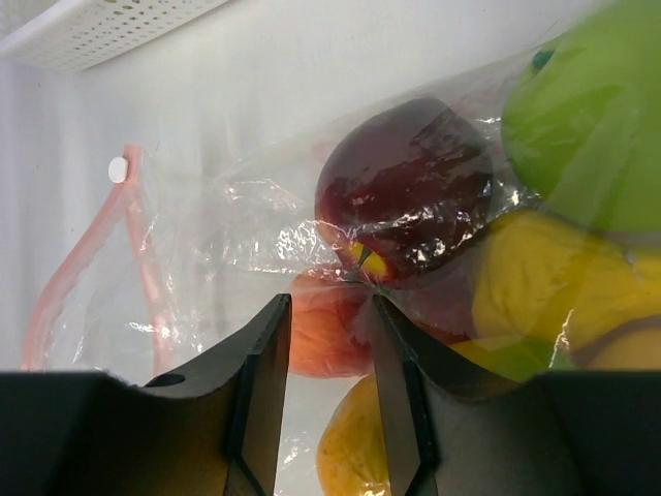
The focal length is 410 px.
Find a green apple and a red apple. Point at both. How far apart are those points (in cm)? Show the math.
Green apple: pixel (581, 118), depth ≈ 12.3 cm
Red apple: pixel (405, 183), depth ≈ 14.5 cm
Gap across the image ≈ 5.3 cm
Depth gap = 14.5 − 12.3 = 2.2 cm
Total distance = √(gap across the image² + depth gap²) = √(5.3² + 2.2²) = 5.7 cm
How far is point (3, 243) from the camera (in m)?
0.515
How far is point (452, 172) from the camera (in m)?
0.144
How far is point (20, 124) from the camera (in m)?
0.486
